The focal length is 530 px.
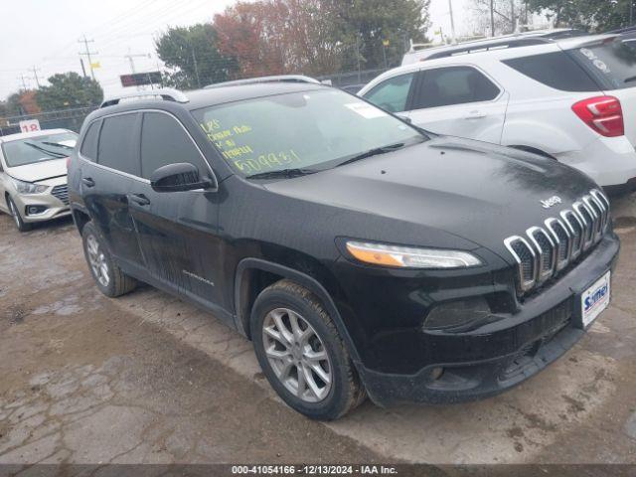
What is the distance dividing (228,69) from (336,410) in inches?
1762

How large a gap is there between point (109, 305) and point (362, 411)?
3.09 metres

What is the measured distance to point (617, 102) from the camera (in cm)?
452

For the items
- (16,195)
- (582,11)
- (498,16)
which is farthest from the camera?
(498,16)

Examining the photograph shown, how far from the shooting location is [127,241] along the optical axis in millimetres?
4188

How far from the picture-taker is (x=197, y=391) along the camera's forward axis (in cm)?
335

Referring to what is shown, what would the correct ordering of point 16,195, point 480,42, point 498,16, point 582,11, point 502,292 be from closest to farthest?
point 502,292
point 480,42
point 16,195
point 582,11
point 498,16

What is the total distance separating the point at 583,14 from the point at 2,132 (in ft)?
92.9

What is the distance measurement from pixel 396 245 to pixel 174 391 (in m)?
1.91

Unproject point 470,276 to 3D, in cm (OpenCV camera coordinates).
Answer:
(63, 16, 219)

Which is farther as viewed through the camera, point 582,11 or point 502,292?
point 582,11

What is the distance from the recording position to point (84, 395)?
3506 millimetres

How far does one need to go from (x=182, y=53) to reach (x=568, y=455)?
160ft

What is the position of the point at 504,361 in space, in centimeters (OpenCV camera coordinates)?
(78, 52, 225)

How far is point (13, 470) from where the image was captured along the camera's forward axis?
285 cm

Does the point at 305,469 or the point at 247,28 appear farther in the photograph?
the point at 247,28

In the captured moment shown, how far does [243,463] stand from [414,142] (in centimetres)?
228

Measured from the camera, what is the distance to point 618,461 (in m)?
2.35

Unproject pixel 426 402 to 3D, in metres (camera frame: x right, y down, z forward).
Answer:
(0.48, 0.73, 2.36)

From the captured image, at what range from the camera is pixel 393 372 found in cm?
236

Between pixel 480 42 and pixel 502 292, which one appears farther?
pixel 480 42

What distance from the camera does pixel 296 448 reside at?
2691mm

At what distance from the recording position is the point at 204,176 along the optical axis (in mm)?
3070
